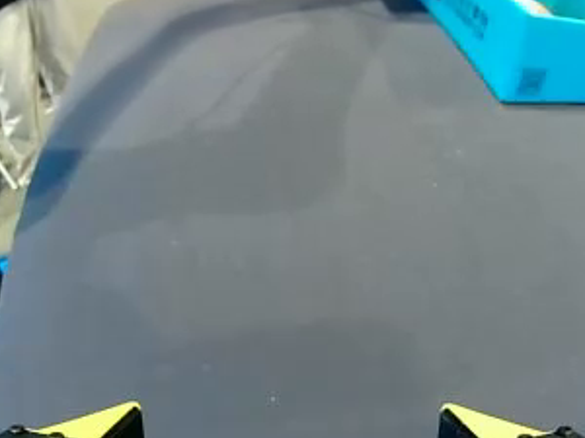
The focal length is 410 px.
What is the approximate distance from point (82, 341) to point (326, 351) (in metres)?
0.229

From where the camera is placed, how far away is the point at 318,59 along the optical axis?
1.851 ft

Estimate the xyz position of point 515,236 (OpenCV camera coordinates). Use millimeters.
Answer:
(223, 13, 368)

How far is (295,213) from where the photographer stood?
405 mm

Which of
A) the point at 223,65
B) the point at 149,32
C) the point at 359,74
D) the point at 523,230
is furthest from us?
the point at 149,32

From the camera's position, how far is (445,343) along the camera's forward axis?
31.4cm

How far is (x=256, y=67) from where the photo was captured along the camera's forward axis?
564 mm

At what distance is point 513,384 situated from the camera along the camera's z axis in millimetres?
286

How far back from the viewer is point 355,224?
39.1 centimetres

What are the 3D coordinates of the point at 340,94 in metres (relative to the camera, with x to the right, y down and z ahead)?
(0.061, -0.161, 0.510)

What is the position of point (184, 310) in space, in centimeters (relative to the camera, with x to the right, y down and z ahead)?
(-9.7, 8.1, 35.3)

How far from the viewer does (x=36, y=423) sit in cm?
29.3

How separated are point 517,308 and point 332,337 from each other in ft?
0.564

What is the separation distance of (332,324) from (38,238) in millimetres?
354

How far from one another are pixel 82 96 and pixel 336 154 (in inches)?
16.95

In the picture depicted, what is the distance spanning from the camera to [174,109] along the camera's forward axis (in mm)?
524

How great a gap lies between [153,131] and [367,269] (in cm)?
32.7

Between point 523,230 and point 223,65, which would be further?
point 223,65

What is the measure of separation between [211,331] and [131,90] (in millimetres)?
413

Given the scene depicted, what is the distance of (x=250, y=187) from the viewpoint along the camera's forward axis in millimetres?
430

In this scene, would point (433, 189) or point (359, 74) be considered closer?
point (433, 189)

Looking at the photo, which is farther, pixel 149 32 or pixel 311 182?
pixel 149 32

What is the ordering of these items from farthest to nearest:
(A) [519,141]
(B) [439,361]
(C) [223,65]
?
(C) [223,65] → (A) [519,141] → (B) [439,361]
